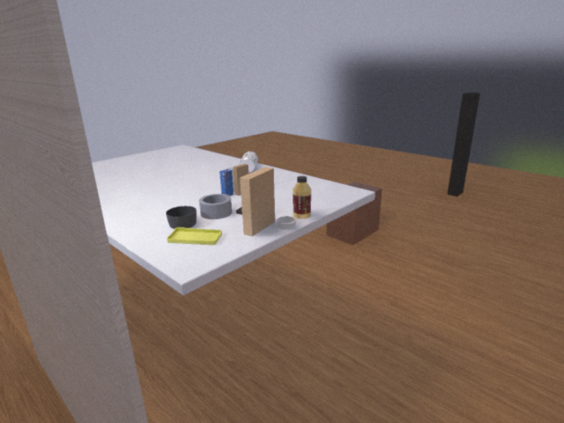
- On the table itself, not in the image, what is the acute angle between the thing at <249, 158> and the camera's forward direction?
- 4 degrees.
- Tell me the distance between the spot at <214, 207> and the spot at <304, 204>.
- 27 centimetres.
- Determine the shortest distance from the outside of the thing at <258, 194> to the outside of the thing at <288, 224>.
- 2 centimetres.
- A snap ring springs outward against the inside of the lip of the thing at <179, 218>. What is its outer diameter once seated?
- 9 centimetres.
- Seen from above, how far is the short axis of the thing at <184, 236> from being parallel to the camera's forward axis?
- 8 degrees.
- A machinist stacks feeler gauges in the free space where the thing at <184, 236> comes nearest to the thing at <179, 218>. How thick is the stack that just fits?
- 1 centimetre.
